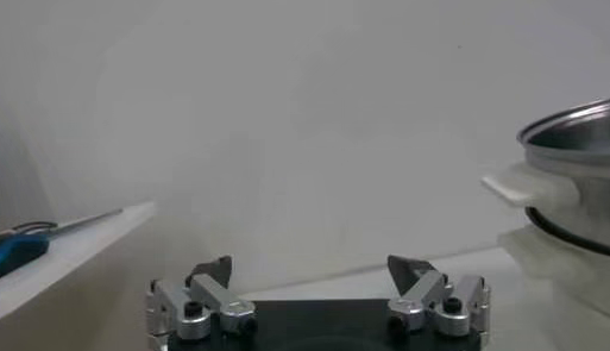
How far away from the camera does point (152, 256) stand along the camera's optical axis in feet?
2.371

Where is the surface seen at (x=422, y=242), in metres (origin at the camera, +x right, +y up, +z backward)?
(0.197, -0.111, -0.665)

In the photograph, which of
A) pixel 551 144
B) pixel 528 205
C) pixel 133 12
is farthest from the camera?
pixel 133 12

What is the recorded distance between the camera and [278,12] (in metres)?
0.618

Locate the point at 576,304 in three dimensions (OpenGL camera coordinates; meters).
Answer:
(0.218, -0.103, -0.322)

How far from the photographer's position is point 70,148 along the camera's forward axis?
2.299 feet

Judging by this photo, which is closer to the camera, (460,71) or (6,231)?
(460,71)

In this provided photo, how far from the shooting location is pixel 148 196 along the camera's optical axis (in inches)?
27.62

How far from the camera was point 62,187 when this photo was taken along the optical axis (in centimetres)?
71.8

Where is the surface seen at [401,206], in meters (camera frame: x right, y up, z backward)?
(0.159, -0.051, -0.657)

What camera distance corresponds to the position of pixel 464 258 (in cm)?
63.4

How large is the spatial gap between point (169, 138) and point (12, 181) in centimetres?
34.1

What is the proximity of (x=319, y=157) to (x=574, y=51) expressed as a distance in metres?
0.410

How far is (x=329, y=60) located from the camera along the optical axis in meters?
0.623

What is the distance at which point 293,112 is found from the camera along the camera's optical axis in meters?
0.645

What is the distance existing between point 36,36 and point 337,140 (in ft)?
1.854

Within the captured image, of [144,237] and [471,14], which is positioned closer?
[471,14]

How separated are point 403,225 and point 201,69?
42.8cm

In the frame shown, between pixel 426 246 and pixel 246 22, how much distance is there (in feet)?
1.558

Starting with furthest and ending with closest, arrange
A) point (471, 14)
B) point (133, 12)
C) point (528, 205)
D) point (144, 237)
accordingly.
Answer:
point (144, 237)
point (133, 12)
point (471, 14)
point (528, 205)

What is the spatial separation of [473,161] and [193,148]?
46.7cm

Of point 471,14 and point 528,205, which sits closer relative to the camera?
point 528,205

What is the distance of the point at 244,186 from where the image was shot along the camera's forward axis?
67.8cm
